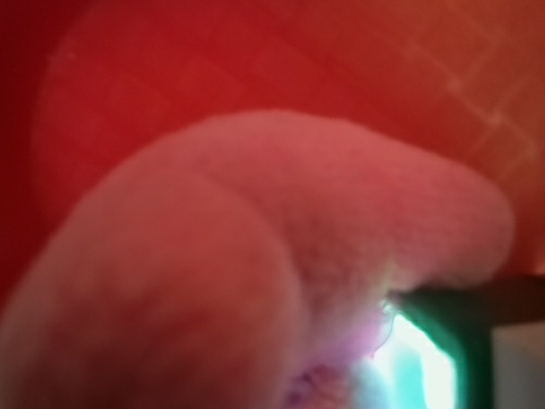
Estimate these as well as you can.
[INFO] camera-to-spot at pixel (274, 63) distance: 5.4 centimeters.
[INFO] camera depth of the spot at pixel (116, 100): 5.7 centimeters.
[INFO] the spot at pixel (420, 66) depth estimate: 5.2 centimeters.
